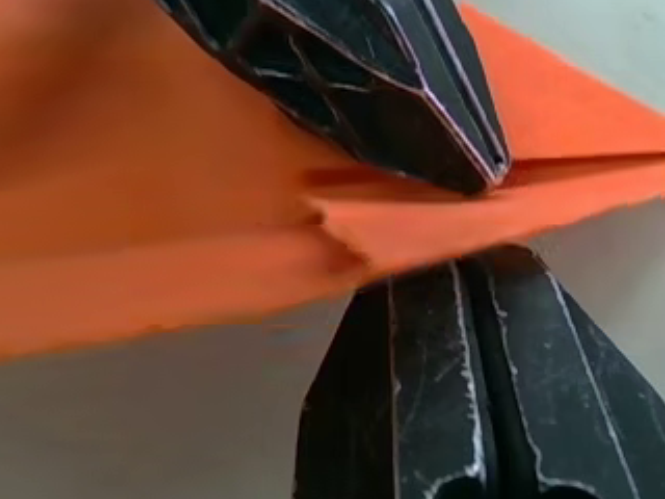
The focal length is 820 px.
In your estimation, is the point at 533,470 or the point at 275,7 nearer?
the point at 533,470

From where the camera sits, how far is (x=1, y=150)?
0.127 m

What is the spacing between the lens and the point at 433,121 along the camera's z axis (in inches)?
4.04

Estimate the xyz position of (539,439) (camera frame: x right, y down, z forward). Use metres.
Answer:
(0.015, 0.014, 0.062)

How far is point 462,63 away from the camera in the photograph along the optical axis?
10.4cm

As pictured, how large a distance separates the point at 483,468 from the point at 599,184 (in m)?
0.058

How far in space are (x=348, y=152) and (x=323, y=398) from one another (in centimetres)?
5.2

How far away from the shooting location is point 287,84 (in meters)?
0.110

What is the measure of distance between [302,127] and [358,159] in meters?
0.011

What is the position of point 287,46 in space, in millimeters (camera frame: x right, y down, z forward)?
(-6, -27, 106)

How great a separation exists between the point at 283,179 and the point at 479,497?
2.58 inches

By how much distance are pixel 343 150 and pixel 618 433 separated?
0.065m

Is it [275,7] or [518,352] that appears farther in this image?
[275,7]

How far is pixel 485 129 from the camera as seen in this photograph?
0.106 metres

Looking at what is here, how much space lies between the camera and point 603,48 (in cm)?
13.1

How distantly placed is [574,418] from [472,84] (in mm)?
54

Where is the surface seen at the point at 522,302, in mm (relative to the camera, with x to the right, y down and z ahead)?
(17, 5, 74)

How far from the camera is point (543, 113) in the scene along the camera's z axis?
0.389 ft

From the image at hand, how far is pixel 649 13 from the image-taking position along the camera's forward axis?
0.135 metres

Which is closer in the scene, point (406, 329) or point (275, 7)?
point (406, 329)

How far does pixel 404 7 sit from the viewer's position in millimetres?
101
